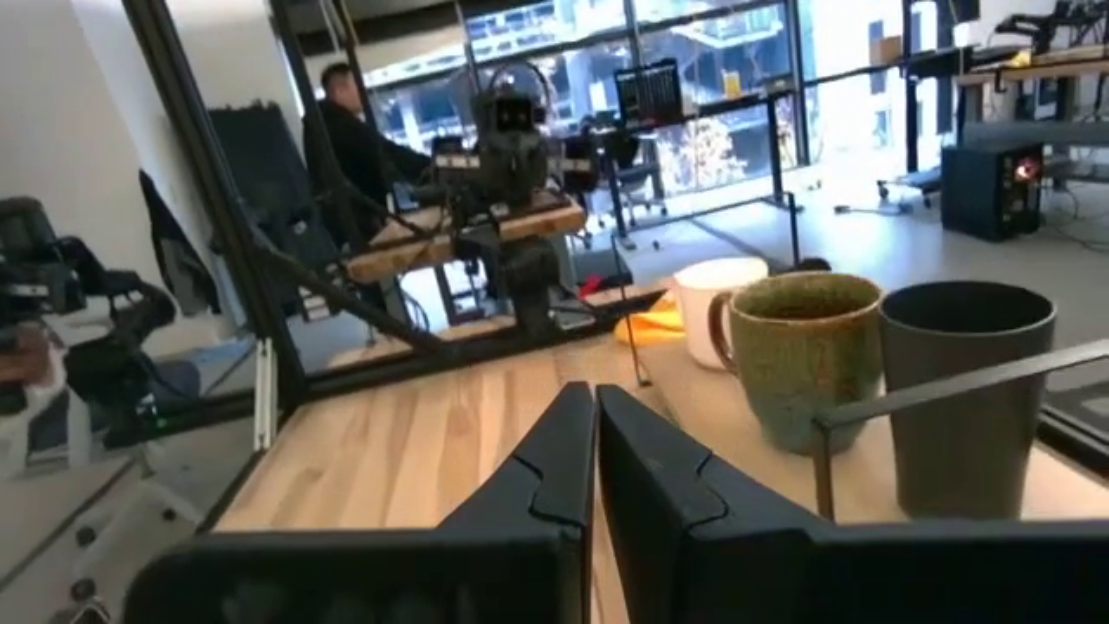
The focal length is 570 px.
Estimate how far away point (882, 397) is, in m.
0.226
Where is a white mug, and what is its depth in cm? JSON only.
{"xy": [697, 330], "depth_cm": 54.9}
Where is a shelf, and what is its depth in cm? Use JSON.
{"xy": [867, 411], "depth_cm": 22.2}
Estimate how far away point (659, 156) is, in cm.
431.7
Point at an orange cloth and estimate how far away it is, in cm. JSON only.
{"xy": [645, 321], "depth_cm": 76.8}
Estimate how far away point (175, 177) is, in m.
3.516
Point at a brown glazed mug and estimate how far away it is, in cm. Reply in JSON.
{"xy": [810, 354], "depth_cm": 37.0}
